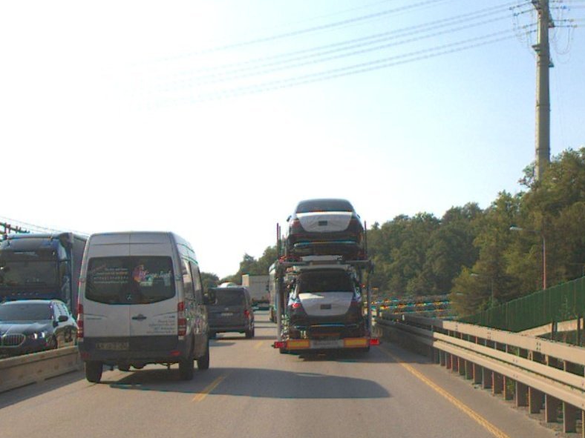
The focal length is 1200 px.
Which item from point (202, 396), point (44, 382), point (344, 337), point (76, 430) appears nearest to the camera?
point (76, 430)

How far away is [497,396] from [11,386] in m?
8.03

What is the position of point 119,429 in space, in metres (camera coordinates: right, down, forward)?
(-1.98, 2.30, 13.70)

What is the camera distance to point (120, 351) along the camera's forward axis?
2061 cm

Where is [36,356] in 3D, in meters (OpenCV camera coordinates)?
(-4.67, 2.40, 21.94)

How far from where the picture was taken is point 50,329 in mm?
27361

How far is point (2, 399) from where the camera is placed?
60.1ft

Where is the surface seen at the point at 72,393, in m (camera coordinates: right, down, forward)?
(-3.61, 2.72, 19.69)

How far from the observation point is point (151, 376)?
23.1 m

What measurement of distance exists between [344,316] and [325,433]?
14.8 meters

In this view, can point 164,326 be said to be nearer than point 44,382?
Yes

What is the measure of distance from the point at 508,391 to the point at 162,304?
6562mm

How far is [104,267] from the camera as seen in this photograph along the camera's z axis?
20.8 metres

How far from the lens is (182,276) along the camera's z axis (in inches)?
831

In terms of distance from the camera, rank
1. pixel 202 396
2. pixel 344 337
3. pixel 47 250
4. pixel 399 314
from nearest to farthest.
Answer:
pixel 202 396 → pixel 344 337 → pixel 399 314 → pixel 47 250

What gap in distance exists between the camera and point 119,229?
21.1 meters

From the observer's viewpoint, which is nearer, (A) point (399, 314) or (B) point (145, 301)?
(B) point (145, 301)

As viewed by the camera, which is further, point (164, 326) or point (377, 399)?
point (164, 326)

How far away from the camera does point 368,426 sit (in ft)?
45.3

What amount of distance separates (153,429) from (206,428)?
2.14ft

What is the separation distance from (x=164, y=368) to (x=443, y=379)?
5.04 m

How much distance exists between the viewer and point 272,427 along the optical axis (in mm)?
13671

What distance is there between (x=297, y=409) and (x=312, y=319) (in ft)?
44.9
